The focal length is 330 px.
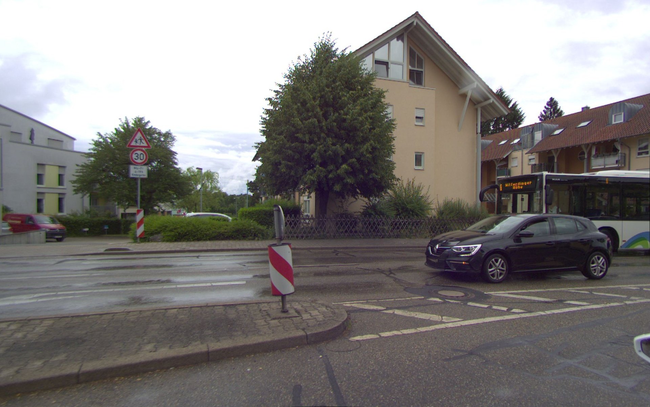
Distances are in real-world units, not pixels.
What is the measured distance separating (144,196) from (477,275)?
35.0 metres

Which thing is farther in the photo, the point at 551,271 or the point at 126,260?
the point at 126,260

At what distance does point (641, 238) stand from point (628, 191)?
2.88m

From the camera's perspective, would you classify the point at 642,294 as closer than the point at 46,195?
Yes

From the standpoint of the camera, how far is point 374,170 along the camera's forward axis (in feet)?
47.0

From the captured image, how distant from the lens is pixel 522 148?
41.7 metres

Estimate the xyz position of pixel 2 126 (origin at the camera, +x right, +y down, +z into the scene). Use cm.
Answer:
(-2986, -700, 3061)

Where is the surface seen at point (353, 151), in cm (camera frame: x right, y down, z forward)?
(110, -222, 1420)

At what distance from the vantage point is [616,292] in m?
6.03

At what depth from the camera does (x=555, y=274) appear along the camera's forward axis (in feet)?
25.4

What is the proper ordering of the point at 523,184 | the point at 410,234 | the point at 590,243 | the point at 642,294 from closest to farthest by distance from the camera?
the point at 642,294
the point at 590,243
the point at 523,184
the point at 410,234

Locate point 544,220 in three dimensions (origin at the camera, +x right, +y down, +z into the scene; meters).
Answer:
(5.31, 0.34, 8.15)

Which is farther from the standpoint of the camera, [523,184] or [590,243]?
[523,184]

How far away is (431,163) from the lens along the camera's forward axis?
22070mm

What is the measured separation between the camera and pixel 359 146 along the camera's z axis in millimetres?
14014

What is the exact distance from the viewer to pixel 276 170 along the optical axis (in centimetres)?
1432

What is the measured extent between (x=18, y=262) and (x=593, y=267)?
13688 mm

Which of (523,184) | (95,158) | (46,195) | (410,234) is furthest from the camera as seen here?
(46,195)

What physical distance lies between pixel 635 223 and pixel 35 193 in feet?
150

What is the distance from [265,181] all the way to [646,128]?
33.0 metres

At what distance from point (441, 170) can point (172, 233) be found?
17.6 meters

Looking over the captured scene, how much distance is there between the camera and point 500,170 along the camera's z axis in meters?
44.3

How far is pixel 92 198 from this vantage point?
136 feet
